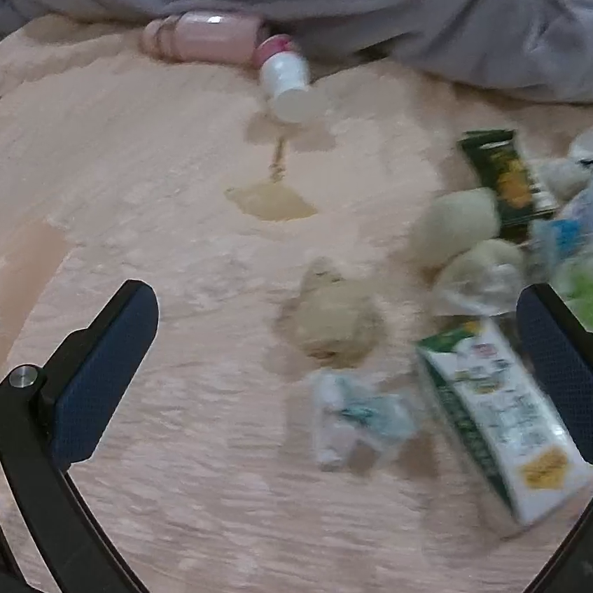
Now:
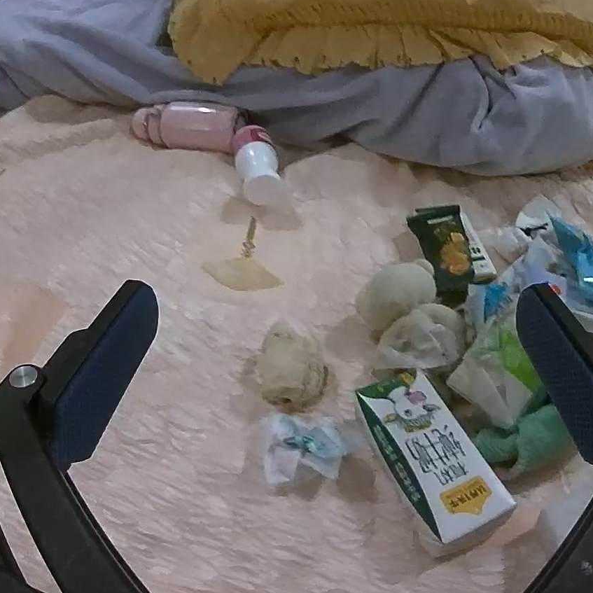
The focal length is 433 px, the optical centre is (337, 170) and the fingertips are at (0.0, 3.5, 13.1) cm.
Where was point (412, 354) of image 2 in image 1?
[474, 299]
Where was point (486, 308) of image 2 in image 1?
[562, 247]
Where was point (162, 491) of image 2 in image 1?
[190, 470]
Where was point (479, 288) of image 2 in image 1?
[545, 223]
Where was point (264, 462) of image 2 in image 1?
[312, 434]
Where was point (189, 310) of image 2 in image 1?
[212, 244]
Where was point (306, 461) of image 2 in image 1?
[366, 438]
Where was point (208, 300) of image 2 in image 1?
[234, 233]
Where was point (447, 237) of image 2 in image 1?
[505, 165]
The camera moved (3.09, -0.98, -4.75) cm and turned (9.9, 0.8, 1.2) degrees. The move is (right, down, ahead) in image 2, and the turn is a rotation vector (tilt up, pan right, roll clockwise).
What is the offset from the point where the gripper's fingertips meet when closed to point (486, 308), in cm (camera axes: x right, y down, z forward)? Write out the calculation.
In image 1: (562, 247)
Lens distortion: too large to triangulate
Estimated depth ≈ 27.0 cm
Right of the camera ≈ 10.1 cm
Down from the camera ≈ 9.3 cm
From the fingertips = (right, down, depth) - fingertips = (10.1, 9.3, 27.0) - (0.0, 3.5, 13.1) = (10.1, 5.8, 13.9) cm
Is that point where the fingertips would close? no
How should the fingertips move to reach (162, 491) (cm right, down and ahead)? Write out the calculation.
In image 1: (190, 470)
Lens distortion: too large to triangulate
Estimated depth ≈ 19.4 cm
Right of the camera ≈ -10.7 cm
Down from the camera ≈ 19.7 cm
From the fingertips = (right, down, depth) - fingertips = (-10.7, 19.7, 19.4) - (0.0, 3.5, 13.1) = (-10.7, 16.2, 6.3) cm
Is that point where the fingertips would close? no
